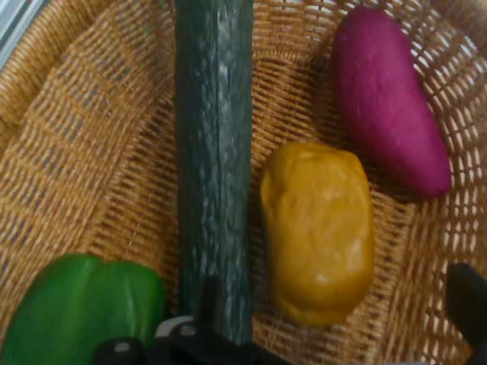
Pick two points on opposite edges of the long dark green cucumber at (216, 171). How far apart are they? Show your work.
True span ≈ 3.4 cm
Edges: (179, 171), (250, 171)
Span in the image = 250 - 179 = 71 px
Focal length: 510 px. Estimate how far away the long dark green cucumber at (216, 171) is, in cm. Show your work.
Depth = focal length · true span / span in the image = 510 · 3.4 / 71 = 24.4 cm
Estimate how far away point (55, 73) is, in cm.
26.6
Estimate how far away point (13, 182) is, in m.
0.263
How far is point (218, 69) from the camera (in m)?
0.235
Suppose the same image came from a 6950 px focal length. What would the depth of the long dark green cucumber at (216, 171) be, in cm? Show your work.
Depth = focal length · true span / span in the image = 6950 · 3.4 / 71 = 332.8 cm
